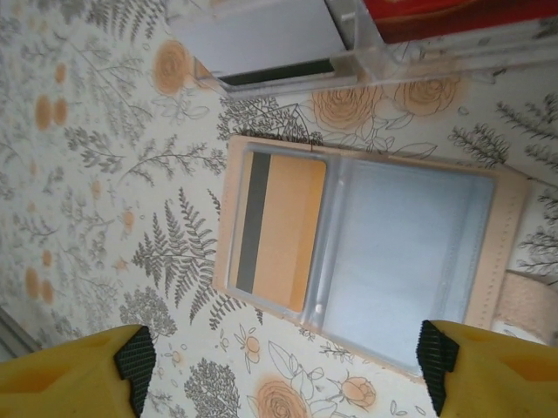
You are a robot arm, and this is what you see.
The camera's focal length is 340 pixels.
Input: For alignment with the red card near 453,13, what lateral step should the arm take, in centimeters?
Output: 6.9 centimeters right, approximately.
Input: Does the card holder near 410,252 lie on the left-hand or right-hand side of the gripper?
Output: My answer: right.
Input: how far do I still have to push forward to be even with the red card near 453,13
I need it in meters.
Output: Approx. 0.087 meters.
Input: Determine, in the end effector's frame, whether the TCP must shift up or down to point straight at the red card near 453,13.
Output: You'd move up.
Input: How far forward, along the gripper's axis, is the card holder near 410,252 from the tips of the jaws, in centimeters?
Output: Close to 6.5 centimeters.
